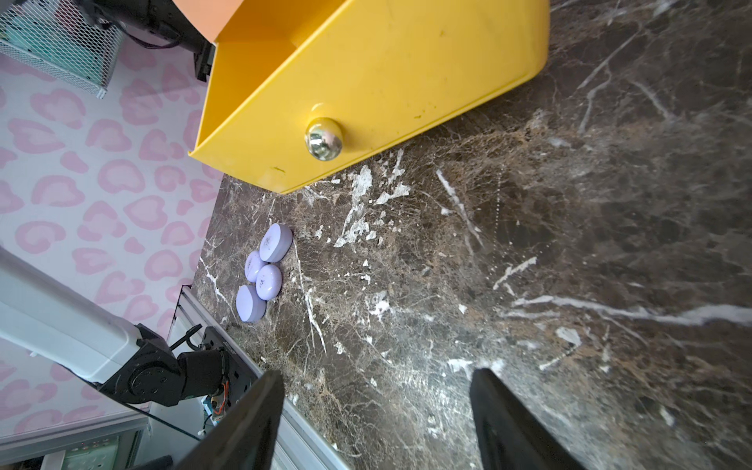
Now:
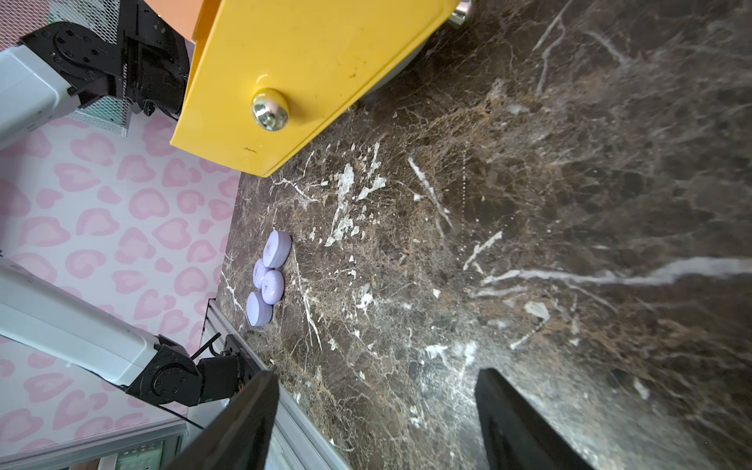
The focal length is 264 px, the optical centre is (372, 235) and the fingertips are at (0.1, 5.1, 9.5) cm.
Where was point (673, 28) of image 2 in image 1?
[716, 95]
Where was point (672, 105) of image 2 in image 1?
[711, 165]
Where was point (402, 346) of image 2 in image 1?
[421, 356]
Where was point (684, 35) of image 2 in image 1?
[725, 104]
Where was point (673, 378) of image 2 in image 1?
[696, 409]
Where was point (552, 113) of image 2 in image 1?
[594, 153]
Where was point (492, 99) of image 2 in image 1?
[533, 128]
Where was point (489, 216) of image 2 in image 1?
[523, 240]
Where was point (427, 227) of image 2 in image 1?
[455, 243]
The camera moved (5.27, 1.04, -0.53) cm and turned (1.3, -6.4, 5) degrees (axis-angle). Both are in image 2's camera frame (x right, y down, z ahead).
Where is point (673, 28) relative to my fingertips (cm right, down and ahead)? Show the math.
Same point in image 1: (716, 95)
Lens distortion: small
Corrected for the turn = (716, 95) rotated by (-1.3, 6.4, -5) degrees = (786, 44)
Shift in x = 786 - 673 = 113 px
Pixels from centre = 786 - 372 = 414 px
Depth = (focal length * move right - pixels from centre * move ahead) / shift = (264 * 5.27 - 414 * (-0.53)) / 113 = (1391.28 - (-219.42)) / 113 = 1610.7 / 113 = 14.3 cm
Right of the camera ≈ 16.4 cm
Down from the camera ≈ -10.6 cm
From the fingertips = (right, down, depth) - fingertips = (16.4, -10.6, 14.3) - (0.1, 5.1, 9.5) = (16.3, -15.7, 4.8) cm
If I closed now, would that point be between the fingertips? no
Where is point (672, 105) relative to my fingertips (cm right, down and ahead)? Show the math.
Same point in image 1: (711, 165)
Lens distortion: small
Corrected for the turn = (711, 165) rotated by (-1.3, 6.4, -5) degrees = (790, 124)
Shift in x = 790 - 672 = 118 px
Pixels from centre = 790 - 372 = 418 px
Depth = (focal length * move right - pixels from centre * move ahead) / shift = (264 * 5.27 - 418 * (-0.53)) / 118 = (1391.28 - (-221.54)) / 118 = 1612.82 / 118 = 13.7 cm
Right of the camera ≈ 15.6 cm
Down from the camera ≈ -6.3 cm
From the fingertips = (right, down, depth) - fingertips = (15.6, -6.3, 13.7) - (0.1, 5.1, 9.5) = (15.5, -11.4, 4.2) cm
If I closed now, would that point be between the fingertips? no
